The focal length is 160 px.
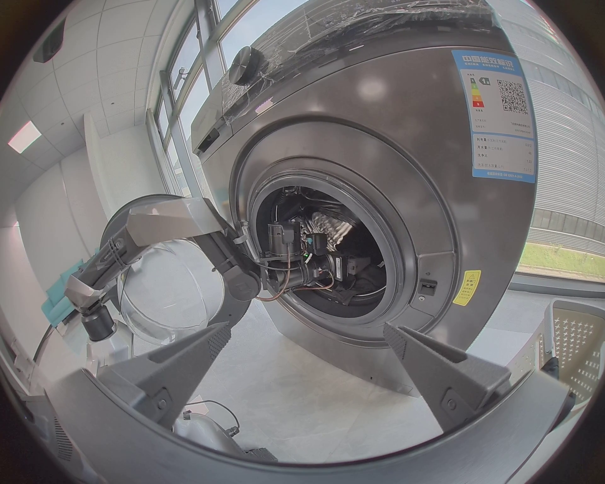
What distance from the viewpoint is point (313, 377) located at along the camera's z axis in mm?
474

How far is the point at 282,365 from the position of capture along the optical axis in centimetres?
53.8

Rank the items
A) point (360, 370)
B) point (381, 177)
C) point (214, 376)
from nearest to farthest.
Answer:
point (381, 177) < point (360, 370) < point (214, 376)

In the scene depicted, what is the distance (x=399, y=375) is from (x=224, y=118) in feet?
2.135

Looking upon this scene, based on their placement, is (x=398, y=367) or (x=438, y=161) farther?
(x=398, y=367)

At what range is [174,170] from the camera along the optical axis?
2386 mm

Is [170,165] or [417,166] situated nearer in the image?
[417,166]

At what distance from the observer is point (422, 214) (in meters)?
0.144

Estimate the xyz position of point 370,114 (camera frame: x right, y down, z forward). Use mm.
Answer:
(62, -117, 121)

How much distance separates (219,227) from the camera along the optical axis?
244 millimetres

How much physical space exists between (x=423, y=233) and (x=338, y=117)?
150mm

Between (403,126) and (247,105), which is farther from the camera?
(247,105)

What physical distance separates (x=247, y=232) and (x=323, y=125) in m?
0.300

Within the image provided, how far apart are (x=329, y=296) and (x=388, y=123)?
377mm

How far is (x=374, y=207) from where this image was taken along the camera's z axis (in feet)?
0.572

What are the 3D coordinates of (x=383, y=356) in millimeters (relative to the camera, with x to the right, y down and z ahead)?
(177, 253, 292)

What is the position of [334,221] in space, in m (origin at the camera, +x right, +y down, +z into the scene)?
(0.111, -0.073, 0.575)

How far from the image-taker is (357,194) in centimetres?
17.8

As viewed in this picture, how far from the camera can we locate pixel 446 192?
4.53 inches

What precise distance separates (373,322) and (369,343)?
0.081m

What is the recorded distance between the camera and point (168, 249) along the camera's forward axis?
1.001 ft

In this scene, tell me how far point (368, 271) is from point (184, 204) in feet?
1.339

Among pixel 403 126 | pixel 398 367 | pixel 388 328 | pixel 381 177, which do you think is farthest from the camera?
pixel 398 367
